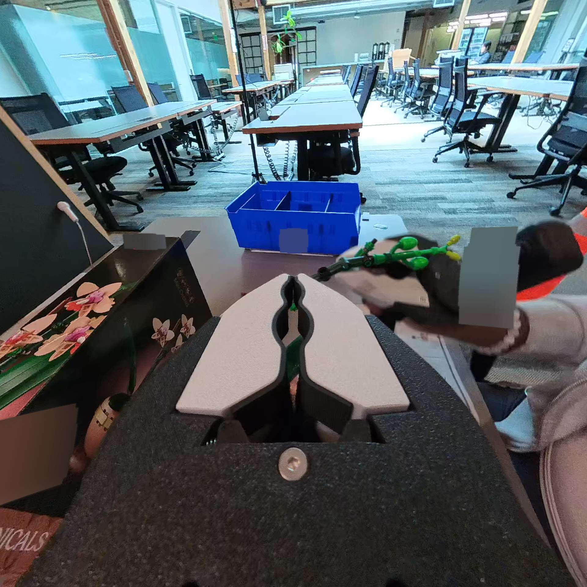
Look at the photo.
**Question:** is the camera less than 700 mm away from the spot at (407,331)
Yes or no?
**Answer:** Yes

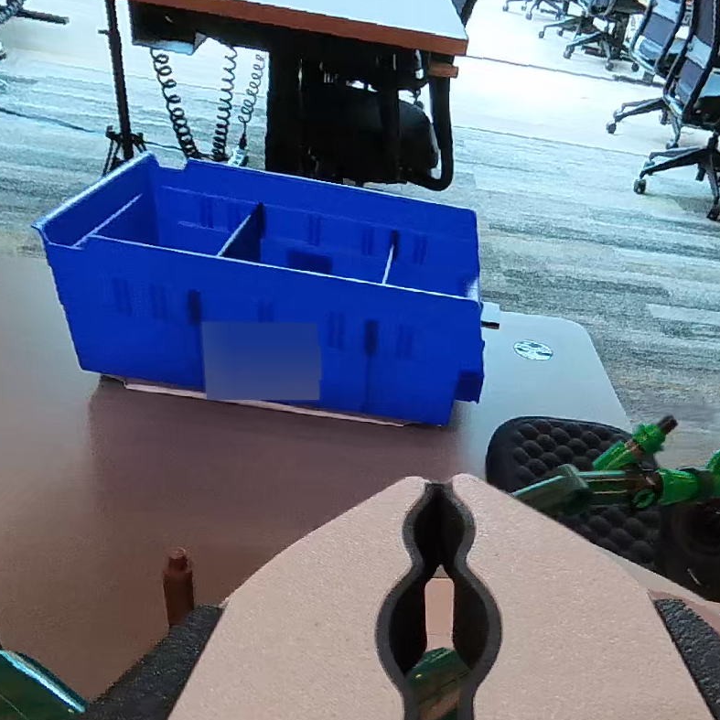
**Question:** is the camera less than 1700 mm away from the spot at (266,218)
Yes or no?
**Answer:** Yes

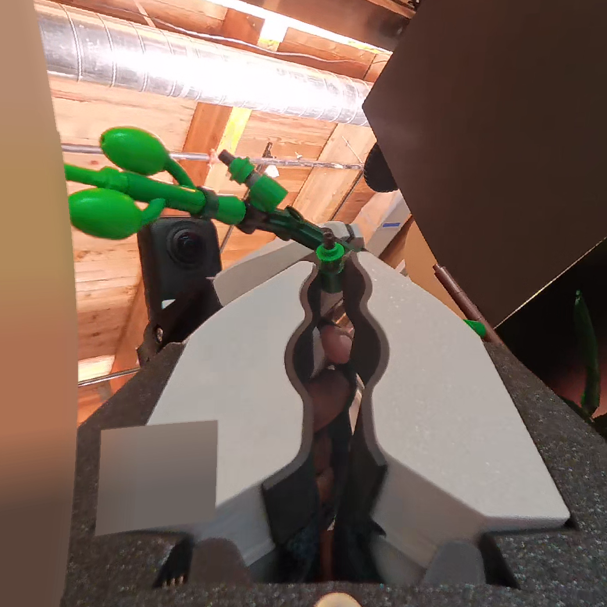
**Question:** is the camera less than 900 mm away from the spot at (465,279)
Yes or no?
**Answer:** Yes

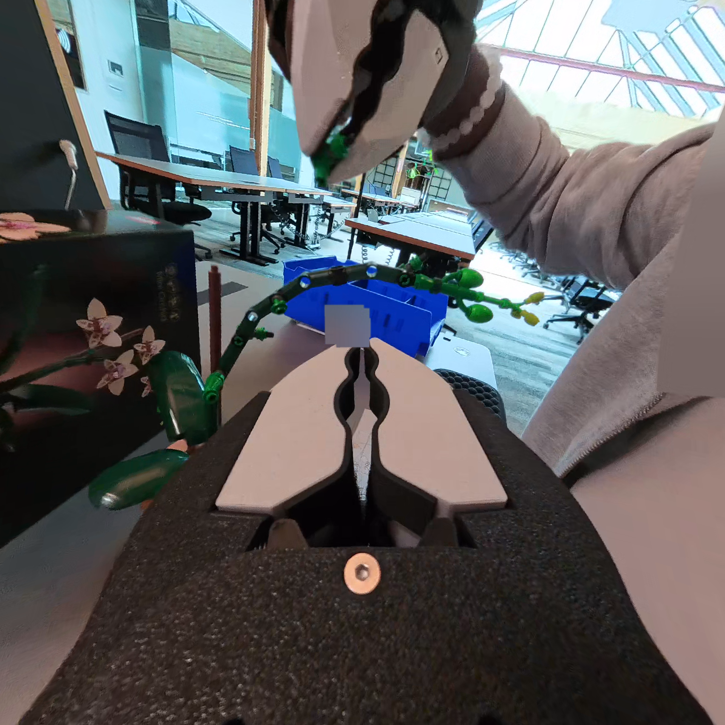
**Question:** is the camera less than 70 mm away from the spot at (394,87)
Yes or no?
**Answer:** No

